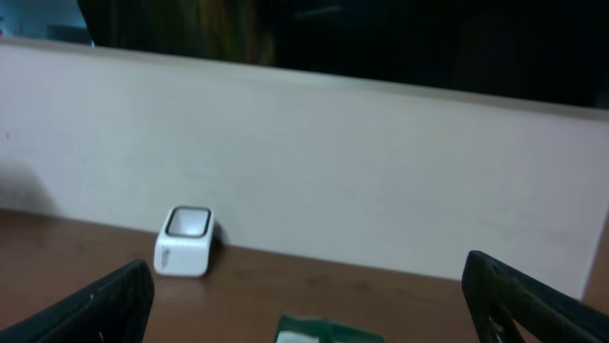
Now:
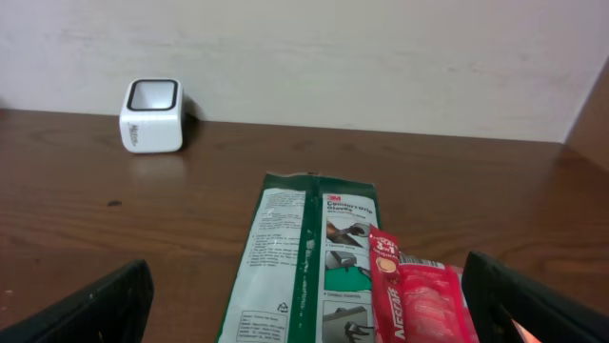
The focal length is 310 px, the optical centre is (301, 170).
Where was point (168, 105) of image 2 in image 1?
[200, 232]
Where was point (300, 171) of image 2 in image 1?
[314, 314]
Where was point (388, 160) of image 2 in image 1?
[400, 304]
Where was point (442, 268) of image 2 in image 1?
out of view
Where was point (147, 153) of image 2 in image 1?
[173, 276]
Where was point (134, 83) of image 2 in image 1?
[174, 209]
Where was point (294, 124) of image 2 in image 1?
[311, 255]
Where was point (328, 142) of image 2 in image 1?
[342, 278]
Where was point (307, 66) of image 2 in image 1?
[327, 206]
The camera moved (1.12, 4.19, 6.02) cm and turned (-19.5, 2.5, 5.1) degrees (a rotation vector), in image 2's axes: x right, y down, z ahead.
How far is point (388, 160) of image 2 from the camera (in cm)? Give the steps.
In image 1: (400, 304)
Lens distortion: small
With the camera's turn undone = (400, 304) rotated by (19.5, -2.5, -5.1) degrees = (384, 183)
Disparity in y = 183 - 160 = 23 px
Pixels from centre = 183 - 170 = 13 px
Depth = (focal length * move down - pixels from centre * move ahead) / disparity = (310 * 4.19 - 13 * 6.02) / 23 = (1298.9 - 78.26) / 23 = 1220.64 / 23 = 53.1 cm
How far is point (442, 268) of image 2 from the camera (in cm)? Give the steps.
In image 1: out of view, so can't triangulate
Estimated depth ~ 27.5 cm
